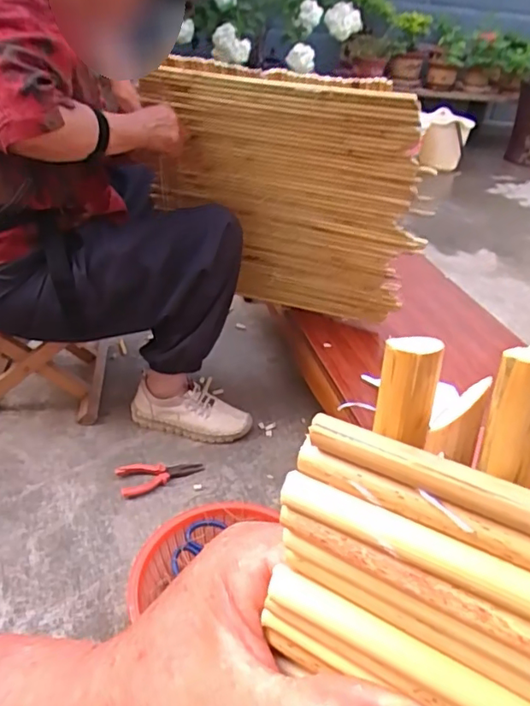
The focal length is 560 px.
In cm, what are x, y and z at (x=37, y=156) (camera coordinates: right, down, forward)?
(-29.3, -25.2, 71.4)

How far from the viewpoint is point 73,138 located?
720mm

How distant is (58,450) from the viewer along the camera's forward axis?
1037 millimetres

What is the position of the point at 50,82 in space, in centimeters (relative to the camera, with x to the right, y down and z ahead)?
(-26.7, -33.7, 69.2)

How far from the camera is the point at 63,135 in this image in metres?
0.707

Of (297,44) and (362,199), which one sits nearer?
(362,199)

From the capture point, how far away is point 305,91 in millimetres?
785

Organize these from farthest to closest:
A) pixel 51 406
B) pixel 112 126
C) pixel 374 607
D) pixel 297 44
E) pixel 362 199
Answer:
pixel 297 44 → pixel 51 406 → pixel 362 199 → pixel 112 126 → pixel 374 607

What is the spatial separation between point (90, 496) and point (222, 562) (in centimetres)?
86.9

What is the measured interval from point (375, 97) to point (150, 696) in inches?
29.87

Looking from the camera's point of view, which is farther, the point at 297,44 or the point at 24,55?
the point at 297,44

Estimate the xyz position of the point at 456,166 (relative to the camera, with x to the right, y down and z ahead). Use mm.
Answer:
(920, -899, 2677)

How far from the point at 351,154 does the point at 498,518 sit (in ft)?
2.640

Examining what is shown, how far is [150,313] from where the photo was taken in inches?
38.43

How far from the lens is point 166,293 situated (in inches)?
37.49

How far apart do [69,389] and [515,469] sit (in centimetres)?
112.0

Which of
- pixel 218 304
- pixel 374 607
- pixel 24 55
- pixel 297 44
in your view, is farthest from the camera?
pixel 297 44

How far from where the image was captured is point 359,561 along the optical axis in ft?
0.413

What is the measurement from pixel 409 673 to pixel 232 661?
0.047m

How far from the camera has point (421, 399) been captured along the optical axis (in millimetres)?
122

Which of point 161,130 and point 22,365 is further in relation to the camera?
point 22,365

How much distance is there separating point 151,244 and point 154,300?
0.315ft

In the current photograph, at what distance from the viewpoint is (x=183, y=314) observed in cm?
97.7
